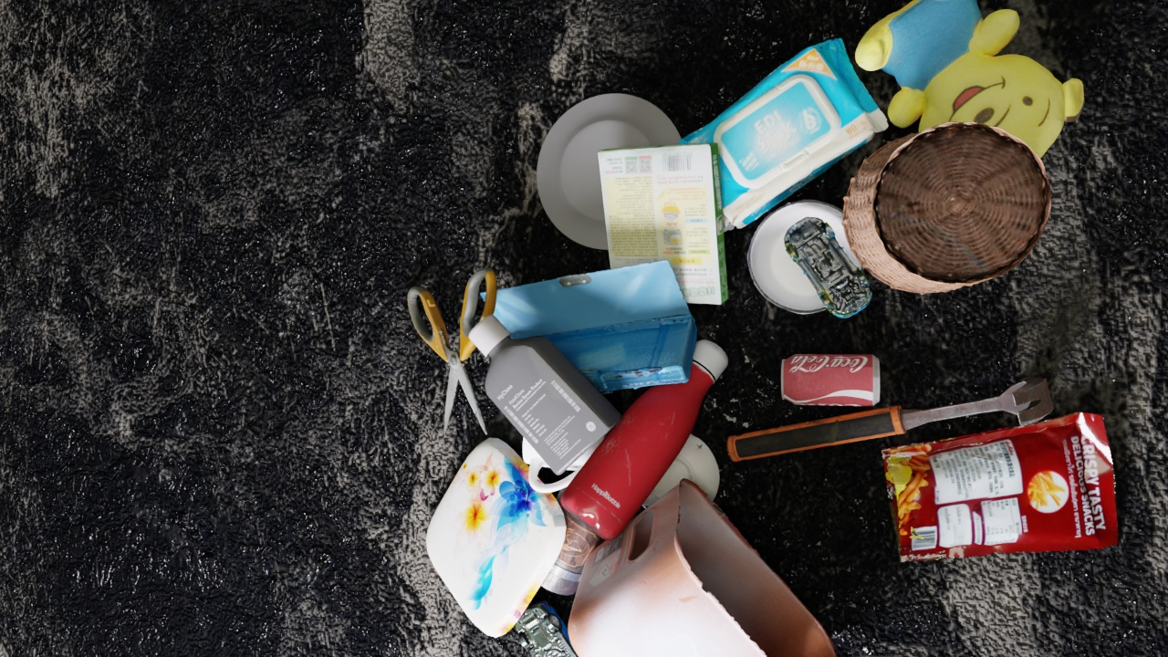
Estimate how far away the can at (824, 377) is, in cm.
87.4
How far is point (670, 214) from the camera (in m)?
0.885
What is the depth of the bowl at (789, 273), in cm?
87.1
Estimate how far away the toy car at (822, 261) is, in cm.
81.7
